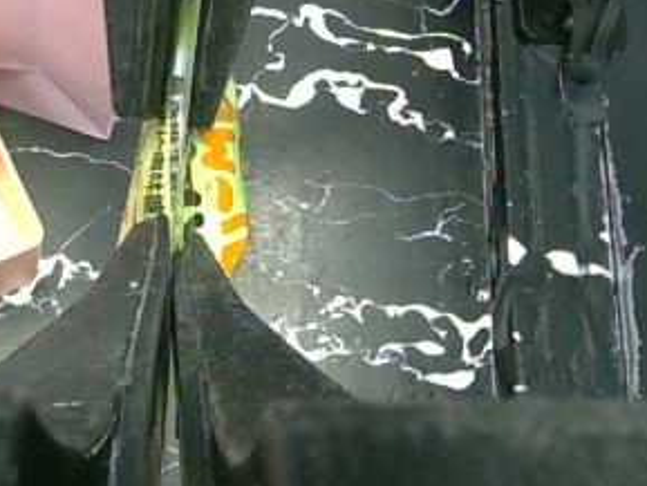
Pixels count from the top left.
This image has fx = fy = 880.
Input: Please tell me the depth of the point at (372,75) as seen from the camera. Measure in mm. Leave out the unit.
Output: 495
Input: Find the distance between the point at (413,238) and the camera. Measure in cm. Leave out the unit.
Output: 48.1
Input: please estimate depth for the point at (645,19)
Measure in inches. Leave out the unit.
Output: 22.2
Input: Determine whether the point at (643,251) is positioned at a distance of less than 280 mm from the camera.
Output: no
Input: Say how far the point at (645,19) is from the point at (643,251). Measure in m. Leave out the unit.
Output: 0.149
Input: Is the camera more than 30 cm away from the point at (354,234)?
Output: yes
